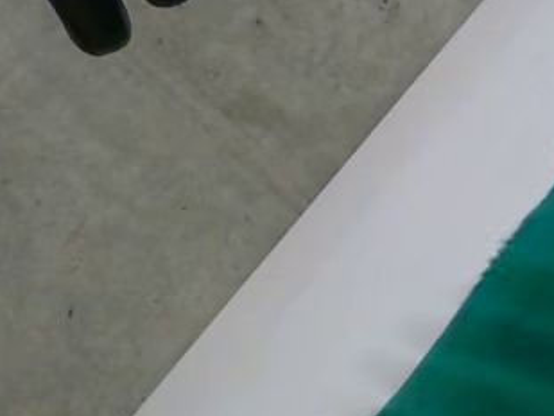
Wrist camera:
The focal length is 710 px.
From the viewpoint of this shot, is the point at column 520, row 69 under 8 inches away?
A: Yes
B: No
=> B
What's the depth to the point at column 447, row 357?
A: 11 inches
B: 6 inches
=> A
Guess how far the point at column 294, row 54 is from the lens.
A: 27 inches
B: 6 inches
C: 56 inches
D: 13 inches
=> A
